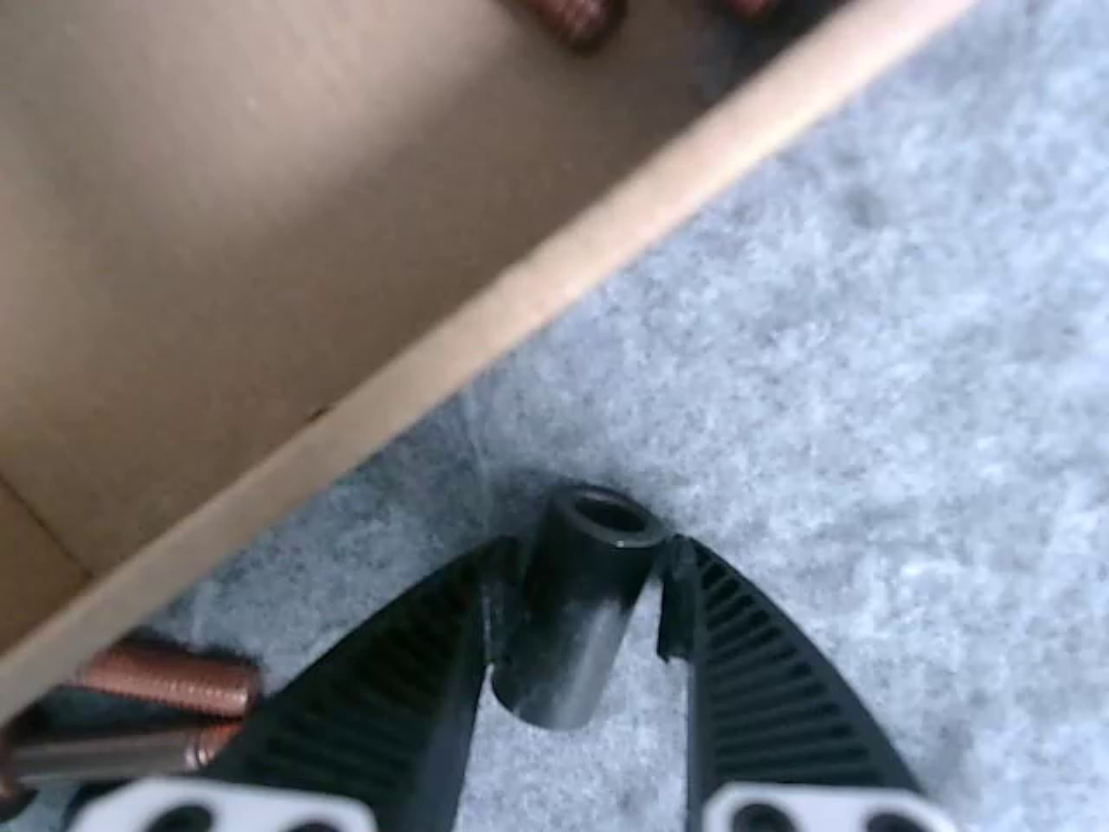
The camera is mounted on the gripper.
The dark cylindrical sleeve has a depth from the camera of 10.9cm.
A grasp on the dark cylindrical sleeve requires a jaw opening of about 1.6cm.
The real-world length of the dark cylindrical sleeve comes to approximately 3.7cm.
The depth of the brown cardboard box is 11.7cm.
